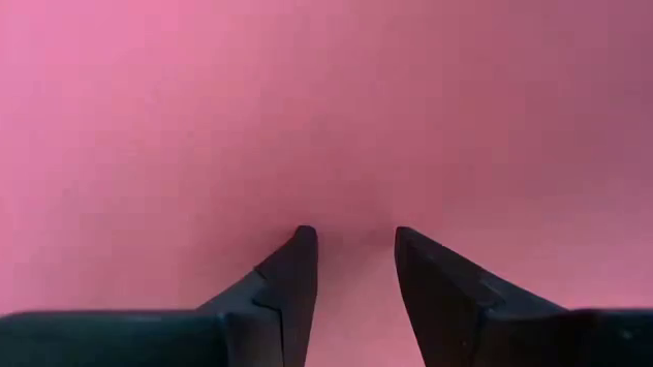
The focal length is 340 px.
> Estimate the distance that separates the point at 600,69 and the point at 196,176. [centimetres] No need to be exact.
Approximately 15 centimetres
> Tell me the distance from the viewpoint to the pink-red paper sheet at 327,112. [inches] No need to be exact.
Approximately 4 inches
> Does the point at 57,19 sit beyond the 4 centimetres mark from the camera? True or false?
True
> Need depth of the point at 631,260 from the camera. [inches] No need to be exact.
Approximately 5 inches
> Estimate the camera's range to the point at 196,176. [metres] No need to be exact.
Approximately 0.10 metres
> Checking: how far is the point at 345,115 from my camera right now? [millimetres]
Approximately 104 millimetres
